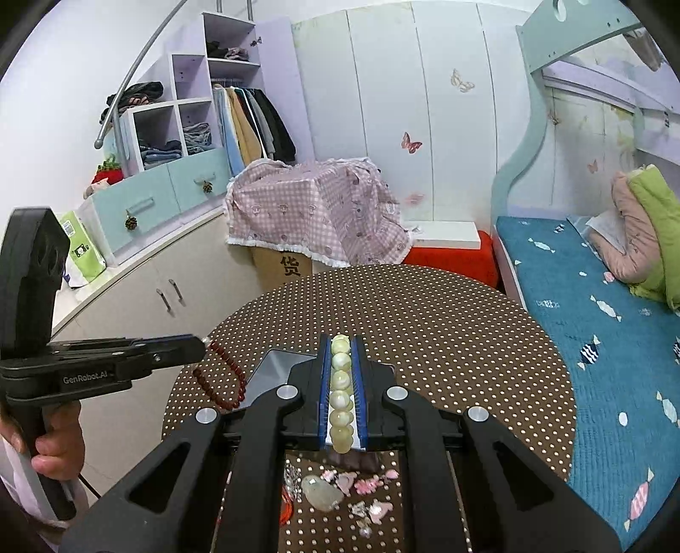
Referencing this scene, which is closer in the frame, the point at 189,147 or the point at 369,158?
the point at 189,147

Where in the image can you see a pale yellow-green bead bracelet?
[341,383]

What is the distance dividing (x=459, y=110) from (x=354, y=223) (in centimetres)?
91.8

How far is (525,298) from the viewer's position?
78.6 centimetres

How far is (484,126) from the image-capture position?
1.144 m

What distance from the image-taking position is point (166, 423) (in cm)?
26.4

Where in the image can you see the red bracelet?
(225, 374)

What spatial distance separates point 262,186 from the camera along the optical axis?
1.051m

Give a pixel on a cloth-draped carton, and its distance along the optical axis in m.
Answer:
[315,212], 0.993 m

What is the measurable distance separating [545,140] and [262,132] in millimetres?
1658

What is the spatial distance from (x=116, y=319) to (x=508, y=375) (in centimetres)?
105.1

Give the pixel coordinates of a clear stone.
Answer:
[321, 494]

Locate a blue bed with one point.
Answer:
(595,340)

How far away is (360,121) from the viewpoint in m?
1.389

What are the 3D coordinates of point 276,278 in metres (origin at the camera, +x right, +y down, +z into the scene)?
(-0.324, 0.007, 1.315)

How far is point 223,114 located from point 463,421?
147.6 cm

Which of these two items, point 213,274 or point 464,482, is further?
point 213,274

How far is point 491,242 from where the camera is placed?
1375mm

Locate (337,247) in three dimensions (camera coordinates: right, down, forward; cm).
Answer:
(-1.1, -11.3, 99.9)

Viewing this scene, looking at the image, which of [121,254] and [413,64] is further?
[413,64]

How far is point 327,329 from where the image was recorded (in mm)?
405

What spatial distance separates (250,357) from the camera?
0.372m
